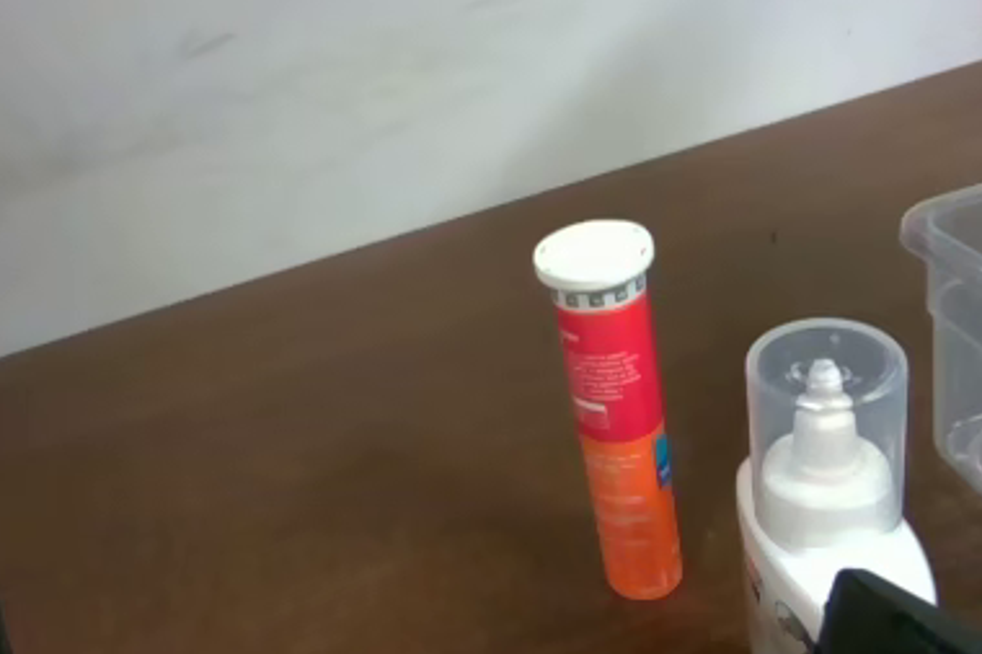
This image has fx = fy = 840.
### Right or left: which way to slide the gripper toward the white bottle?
right

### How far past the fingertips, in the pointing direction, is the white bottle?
7.2 cm

